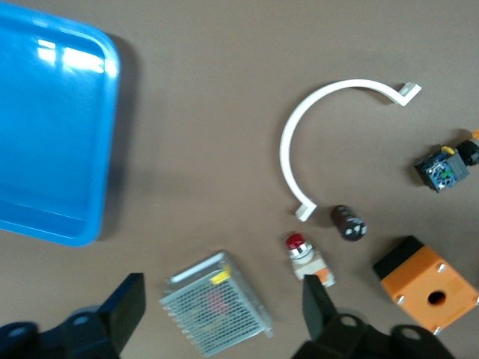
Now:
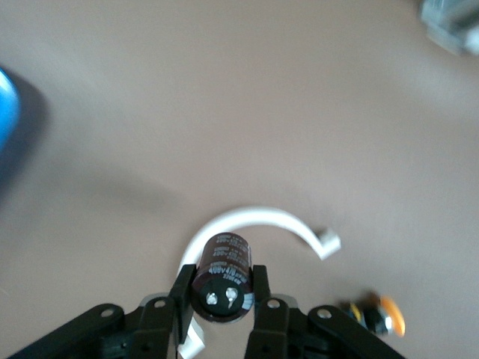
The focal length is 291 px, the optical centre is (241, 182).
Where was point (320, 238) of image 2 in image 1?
[400, 91]
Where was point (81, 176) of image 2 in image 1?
[182, 101]
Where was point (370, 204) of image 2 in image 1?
[445, 44]
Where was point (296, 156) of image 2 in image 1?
[358, 21]
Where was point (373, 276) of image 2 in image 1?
[461, 114]
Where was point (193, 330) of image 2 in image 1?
[306, 196]
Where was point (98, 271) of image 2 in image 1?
[218, 173]
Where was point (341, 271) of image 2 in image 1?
[426, 118]
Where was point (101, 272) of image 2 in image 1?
[221, 173]
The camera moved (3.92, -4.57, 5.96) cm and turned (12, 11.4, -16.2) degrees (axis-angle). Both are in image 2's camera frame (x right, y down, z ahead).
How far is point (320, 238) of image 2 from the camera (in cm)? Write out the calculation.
In image 1: (400, 91)
Lens distortion: small
Without the rotation = (400, 91) rotated by (-12, -11.4, 16.2) degrees = (337, 193)
Disparity in y = 193 - 238 = -45 px
Pixels from centre = 193 - 182 = 11 px
Depth = (focal length · move down - pixels from centre · move ahead) / disparity = (291 · (-4.57) - 11 · 5.96) / (-45) = (-1329.87 - 65.56) / (-45) = -1395.43 / (-45) = 31.0 cm
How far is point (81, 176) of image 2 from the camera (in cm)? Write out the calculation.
In image 1: (182, 101)
Lens distortion: small
Without the rotation = (182, 101) rotated by (-12, -11.4, 16.2) degrees = (140, 139)
Disparity in x = 140 - 81 = 59 px
Pixels from centre = 140 - 241 = -101 px
Depth = (focal length · move right - pixels from centre · move ahead) / disparity = (291 · 3.92 - (-101) · 5.96) / 59 = (1140.72 - (-601.96)) / 59 = 1742.68 / 59 = 29.5 cm
